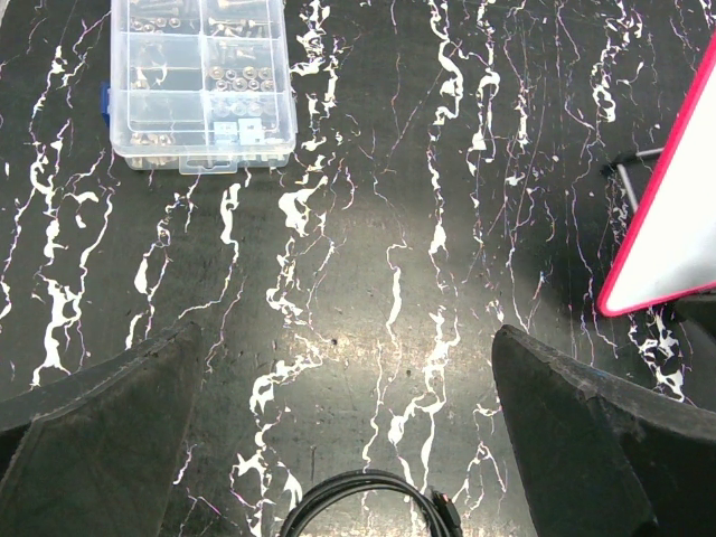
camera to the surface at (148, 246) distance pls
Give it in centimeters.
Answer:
The distance from the camera to the surface at (148, 246) is 36.9 centimeters.
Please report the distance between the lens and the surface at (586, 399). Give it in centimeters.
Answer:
The depth of the surface at (586, 399) is 8.9 centimeters.
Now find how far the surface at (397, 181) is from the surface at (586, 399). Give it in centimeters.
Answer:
The straight-line distance between the surface at (586, 399) and the surface at (397, 181) is 35.3 centimeters.
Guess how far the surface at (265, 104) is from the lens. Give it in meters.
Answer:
The camera sees the surface at (265, 104) at a depth of 0.378 meters.
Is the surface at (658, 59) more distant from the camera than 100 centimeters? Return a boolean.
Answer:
false
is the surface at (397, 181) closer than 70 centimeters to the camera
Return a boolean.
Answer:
true
